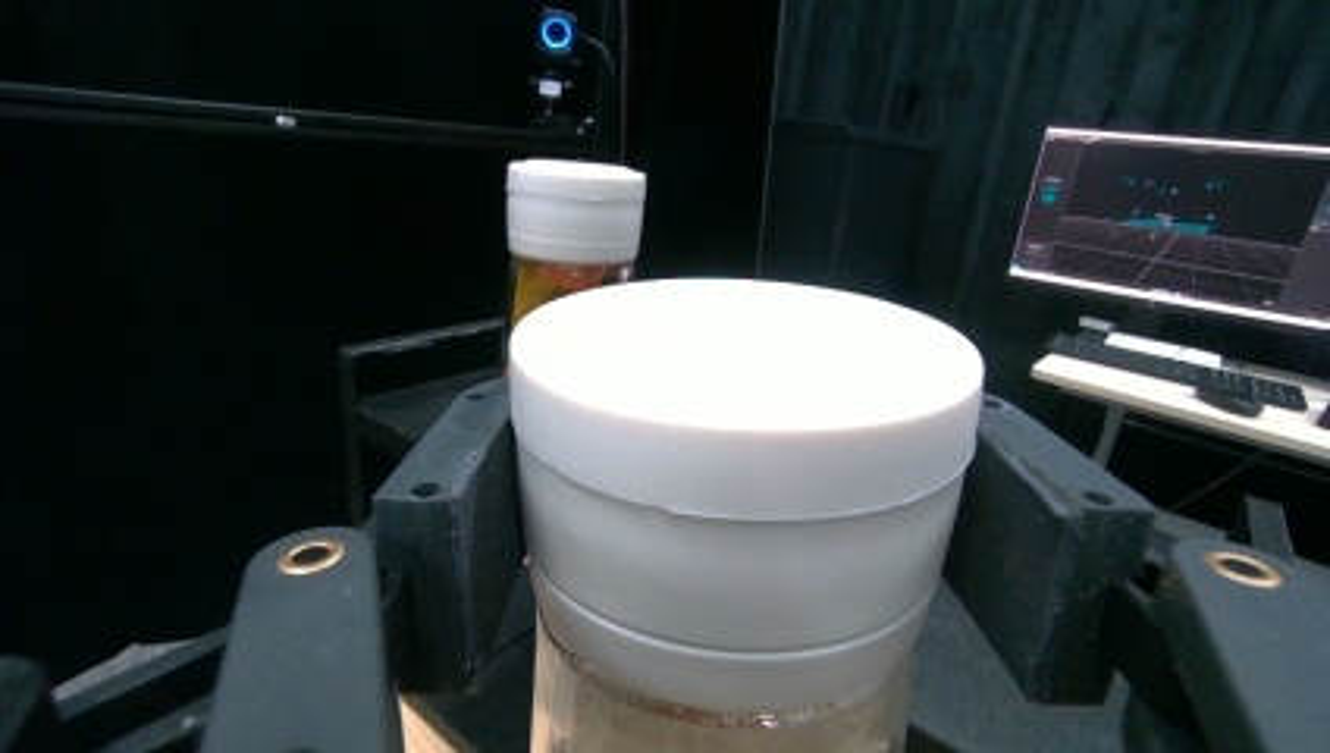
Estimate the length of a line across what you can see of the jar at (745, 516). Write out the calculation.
Physical size: about 4.8 cm
Endpoints: (525, 516), (955, 516)
Apparent size = 955 - 525 = 430 px
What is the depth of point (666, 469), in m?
0.063
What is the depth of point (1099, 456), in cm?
173.1
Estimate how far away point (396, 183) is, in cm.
118.6
